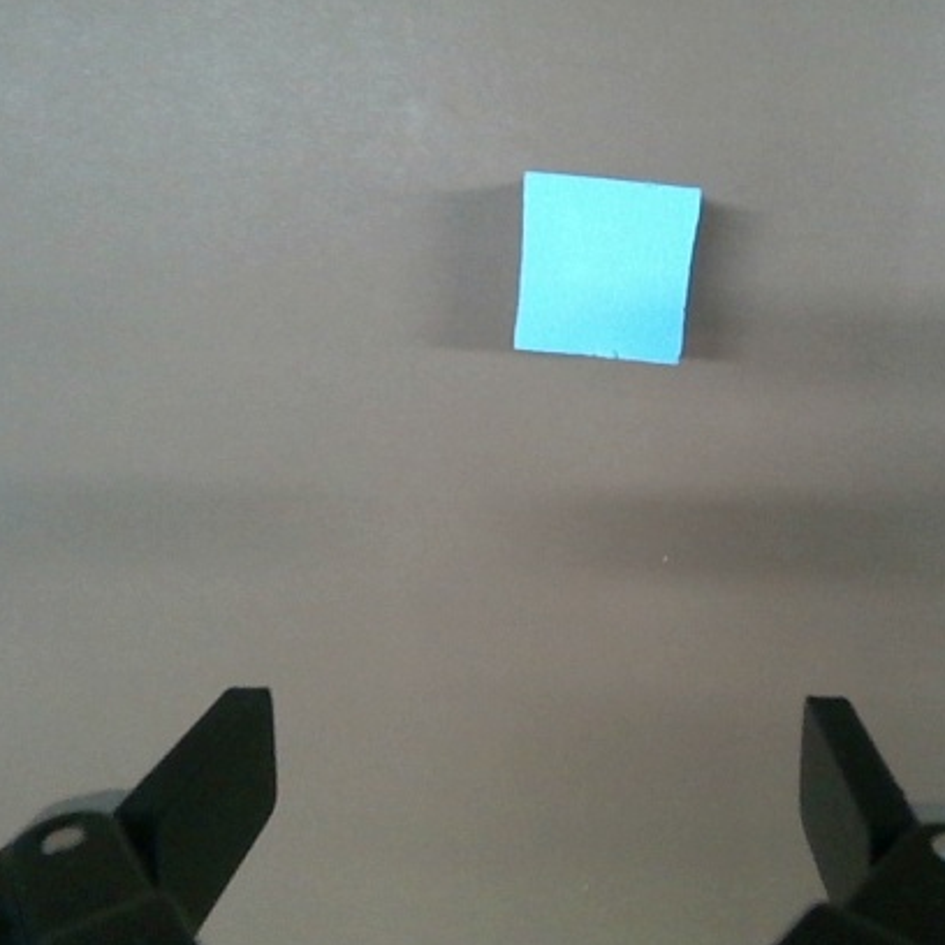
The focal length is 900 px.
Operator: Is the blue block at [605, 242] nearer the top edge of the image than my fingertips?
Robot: yes
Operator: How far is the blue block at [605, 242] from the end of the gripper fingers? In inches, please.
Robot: around 7.2 in
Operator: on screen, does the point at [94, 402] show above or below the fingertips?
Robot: above
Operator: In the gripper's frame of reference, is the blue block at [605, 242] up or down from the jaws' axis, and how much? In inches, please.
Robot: 4.2 in up
